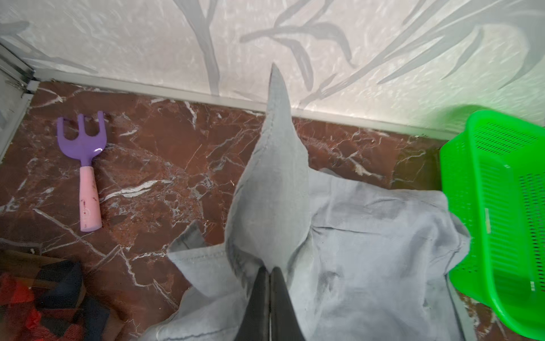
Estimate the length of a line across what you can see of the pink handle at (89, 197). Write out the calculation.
Physical span ≈ 10.5 cm
Edges: (88, 166), (91, 231)
Span in the image = √((91 − 88)² + (231 − 166)²) = 65 px
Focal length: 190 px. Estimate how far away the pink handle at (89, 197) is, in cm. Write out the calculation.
Depth = focal length × physical span ÷ span in the image = 190 × 10.5 ÷ 65 = 30.7 cm
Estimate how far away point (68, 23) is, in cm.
31.1
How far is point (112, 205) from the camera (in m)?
0.336
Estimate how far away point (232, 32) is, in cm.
31.1
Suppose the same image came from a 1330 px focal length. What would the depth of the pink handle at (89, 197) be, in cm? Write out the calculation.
Depth = focal length × physical span ÷ span in the image = 1330 × 10.5 ÷ 65 = 214.8 cm
